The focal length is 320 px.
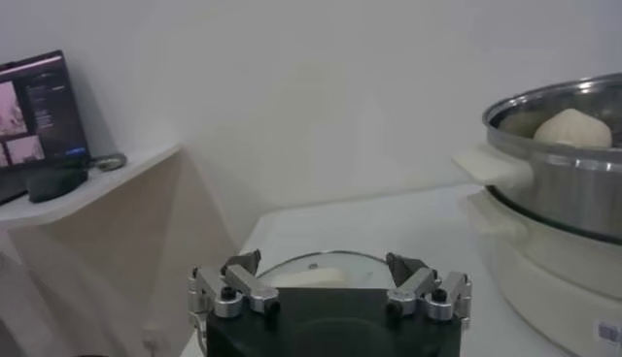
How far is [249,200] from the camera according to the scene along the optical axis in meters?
0.79

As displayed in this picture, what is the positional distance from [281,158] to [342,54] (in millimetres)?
259

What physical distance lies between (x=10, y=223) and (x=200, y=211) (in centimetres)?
38.8

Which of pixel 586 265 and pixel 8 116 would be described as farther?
pixel 8 116

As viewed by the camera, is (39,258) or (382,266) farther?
(39,258)

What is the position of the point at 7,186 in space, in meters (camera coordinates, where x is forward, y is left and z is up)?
(0.645, 0.621, -0.014)

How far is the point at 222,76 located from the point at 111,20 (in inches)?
10.59

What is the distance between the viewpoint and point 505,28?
22.96 inches

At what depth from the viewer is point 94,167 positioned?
2.138 feet

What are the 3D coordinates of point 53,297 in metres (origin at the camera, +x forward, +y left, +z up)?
(1.022, 0.836, -0.379)

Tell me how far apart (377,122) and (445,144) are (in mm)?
149

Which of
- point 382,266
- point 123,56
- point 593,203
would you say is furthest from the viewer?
point 123,56

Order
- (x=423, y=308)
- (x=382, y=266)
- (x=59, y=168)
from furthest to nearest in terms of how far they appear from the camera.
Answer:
1. (x=59, y=168)
2. (x=382, y=266)
3. (x=423, y=308)

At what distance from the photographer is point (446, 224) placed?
558mm

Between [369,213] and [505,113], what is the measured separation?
0.33 meters

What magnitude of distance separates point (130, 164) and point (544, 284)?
0.69 meters

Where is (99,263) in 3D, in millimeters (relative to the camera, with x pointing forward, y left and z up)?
(938, 631, -247)

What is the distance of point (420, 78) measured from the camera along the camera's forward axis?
24.90 inches

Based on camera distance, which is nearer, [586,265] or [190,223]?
[586,265]

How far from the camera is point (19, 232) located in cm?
94.7

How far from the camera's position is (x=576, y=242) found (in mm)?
254

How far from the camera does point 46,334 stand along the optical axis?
933mm

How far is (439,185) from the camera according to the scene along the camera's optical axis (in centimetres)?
69.5
